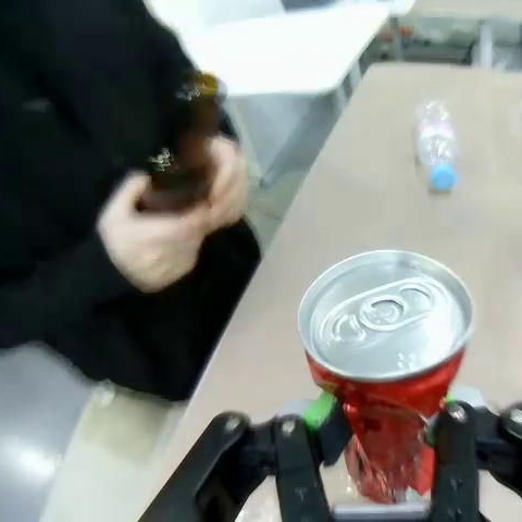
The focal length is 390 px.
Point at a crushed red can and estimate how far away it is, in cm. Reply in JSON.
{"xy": [386, 318], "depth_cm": 12.2}
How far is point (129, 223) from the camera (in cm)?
29.9
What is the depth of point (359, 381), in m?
0.110
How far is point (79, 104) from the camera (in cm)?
31.3
